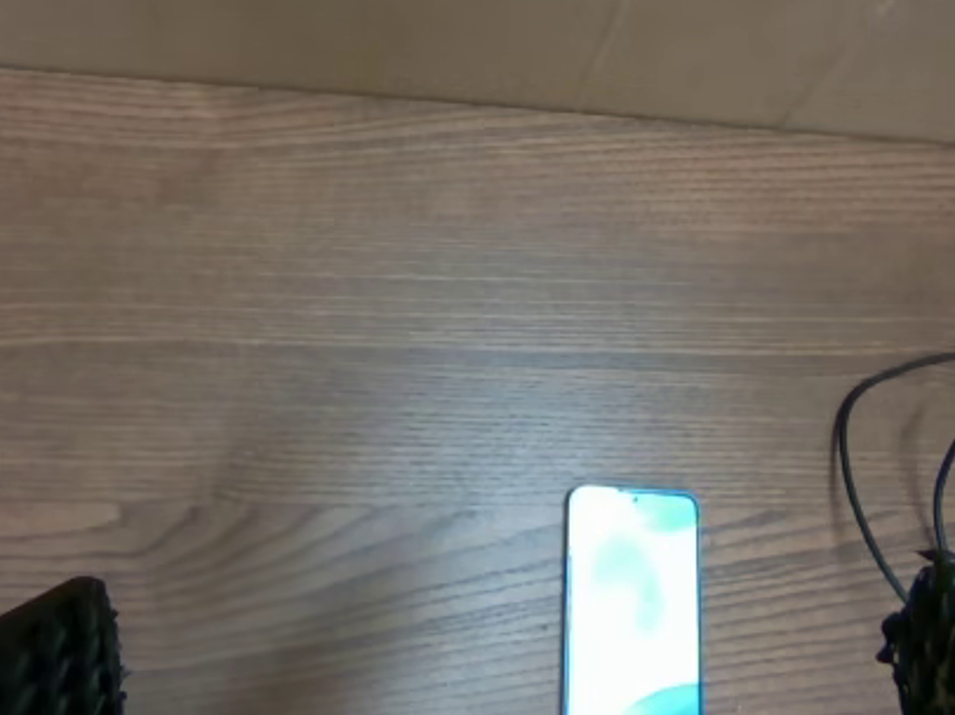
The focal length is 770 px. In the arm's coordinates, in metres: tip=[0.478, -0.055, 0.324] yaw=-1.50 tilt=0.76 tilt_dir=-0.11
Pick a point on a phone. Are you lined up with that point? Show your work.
Phone: at (633, 687)
Going straight down, the gripper lands at: (376, 587)
Offset right in the picture ≈ 0.138 m
Offset up in the picture ≈ -0.050 m
Picture right, in the arm's axes = (cos(yaw), sin(yaw)) = (cos(-1.50), sin(-1.50)) = (0.071, -0.997)
Picture up, in the arm's axes = (-sin(yaw), cos(yaw)) = (0.997, 0.071)
Move = offset right × picture right + offset up × picture up = 0.138 × (0.071, -0.997) + (-0.050) × (0.997, 0.071) = (-0.040, -0.141) m
New position = tip + move = (0.478, -0.055) + (-0.040, -0.141) = (0.438, -0.196) m
Length of the move = √((-0.040)² + (-0.141)²) = 0.147 m
Lined up (within 0.02 m)? 0.147 ≥ 0.02, so no
